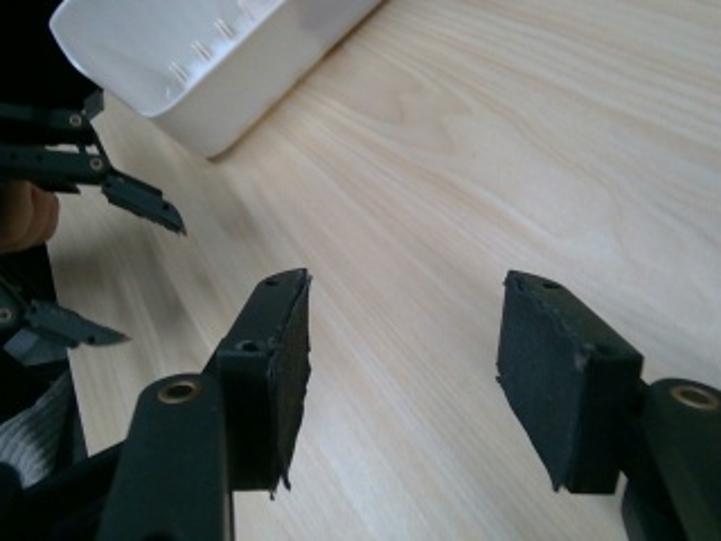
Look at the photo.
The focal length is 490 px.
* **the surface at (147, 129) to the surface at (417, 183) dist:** 27 cm
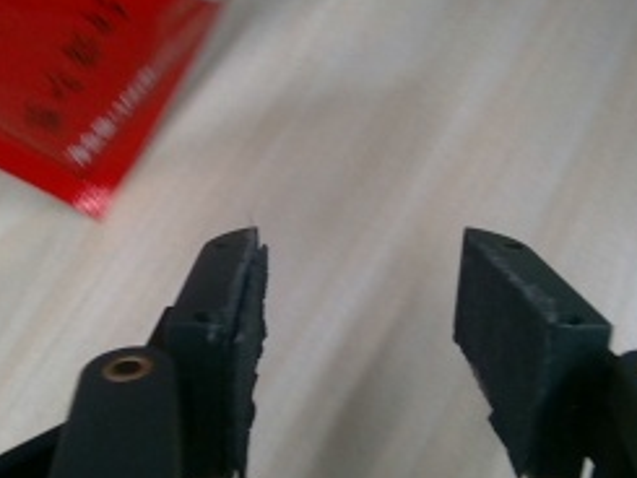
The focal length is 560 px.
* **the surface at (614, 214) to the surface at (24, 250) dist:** 17 cm
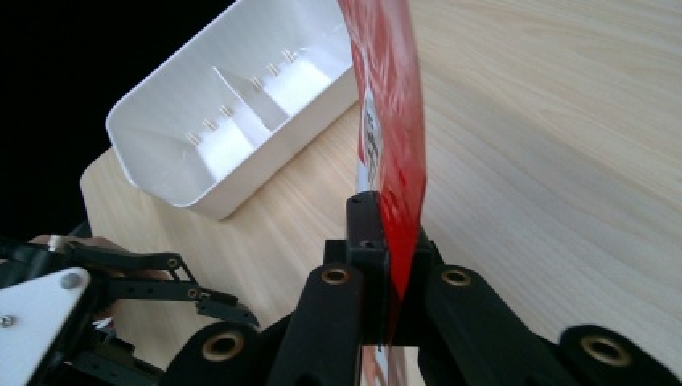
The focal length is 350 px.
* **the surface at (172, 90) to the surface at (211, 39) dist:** 7 cm
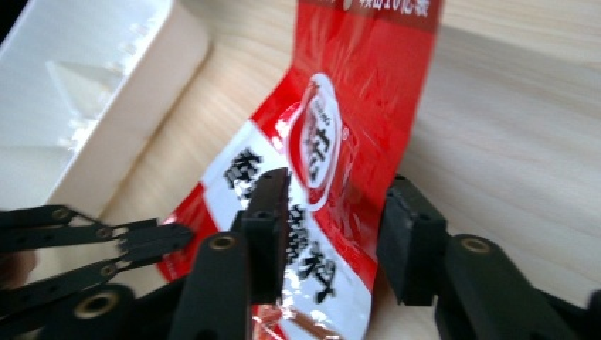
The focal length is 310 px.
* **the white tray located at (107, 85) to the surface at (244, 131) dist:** 21 cm
